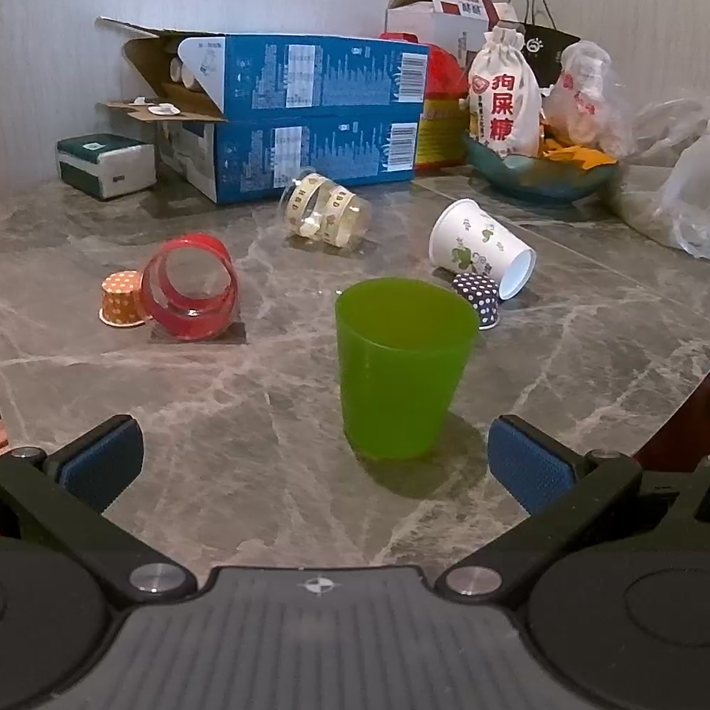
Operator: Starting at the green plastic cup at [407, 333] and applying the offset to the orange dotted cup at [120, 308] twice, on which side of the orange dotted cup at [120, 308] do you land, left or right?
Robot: left
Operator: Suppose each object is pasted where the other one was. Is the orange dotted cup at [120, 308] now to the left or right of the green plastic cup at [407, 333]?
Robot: right
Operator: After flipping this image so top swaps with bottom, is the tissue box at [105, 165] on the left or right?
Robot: left
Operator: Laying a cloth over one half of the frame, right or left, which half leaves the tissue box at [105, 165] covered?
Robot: left
